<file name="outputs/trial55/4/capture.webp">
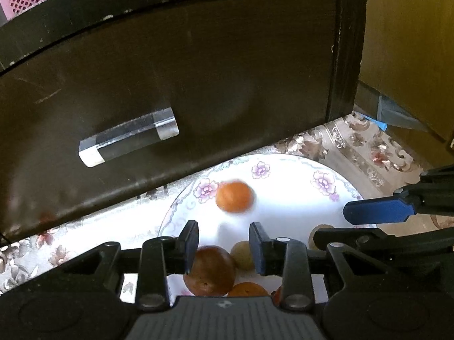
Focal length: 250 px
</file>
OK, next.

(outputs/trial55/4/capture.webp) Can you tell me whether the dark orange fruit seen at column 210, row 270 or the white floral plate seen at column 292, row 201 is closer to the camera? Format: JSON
{"result": "dark orange fruit"}
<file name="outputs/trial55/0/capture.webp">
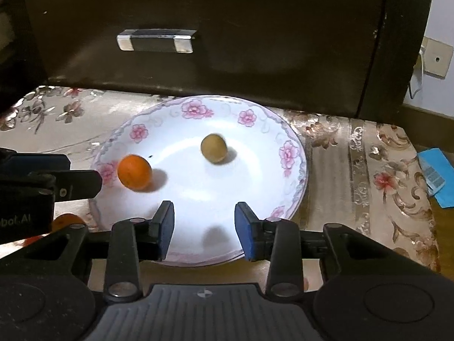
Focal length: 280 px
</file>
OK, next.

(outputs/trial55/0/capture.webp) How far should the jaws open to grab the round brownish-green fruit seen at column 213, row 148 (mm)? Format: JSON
{"result_mm": 27}
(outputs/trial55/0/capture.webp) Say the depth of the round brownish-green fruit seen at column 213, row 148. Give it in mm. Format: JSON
{"result_mm": 243}
